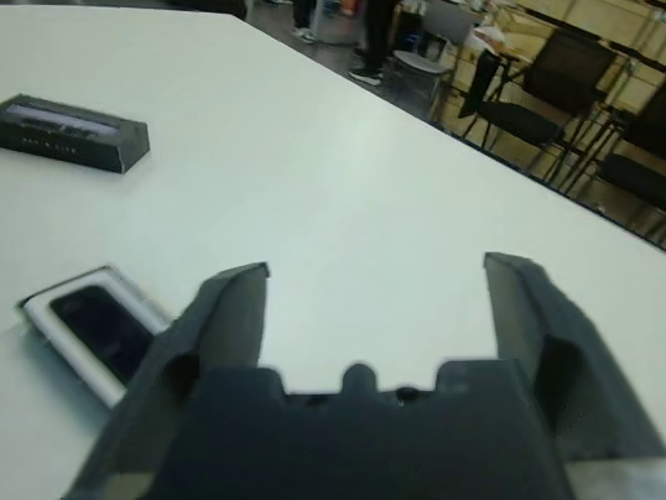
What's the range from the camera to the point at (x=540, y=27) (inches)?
~87.1 inches
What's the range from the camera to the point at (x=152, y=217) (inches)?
~11.8 inches
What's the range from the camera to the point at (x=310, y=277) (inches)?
~11.1 inches
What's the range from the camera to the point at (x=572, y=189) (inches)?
~80.8 inches
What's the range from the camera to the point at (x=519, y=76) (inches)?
~82.2 inches
